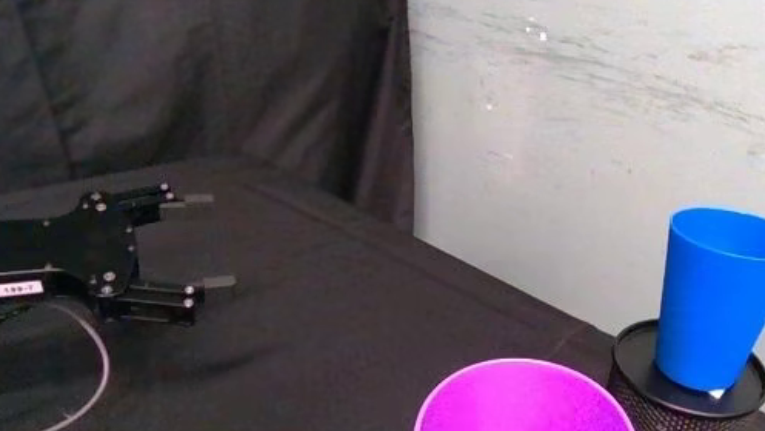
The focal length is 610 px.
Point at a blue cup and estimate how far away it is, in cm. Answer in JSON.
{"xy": [730, 257], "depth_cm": 27.1}
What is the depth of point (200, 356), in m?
0.458
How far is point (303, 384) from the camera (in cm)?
44.0
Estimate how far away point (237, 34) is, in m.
0.767
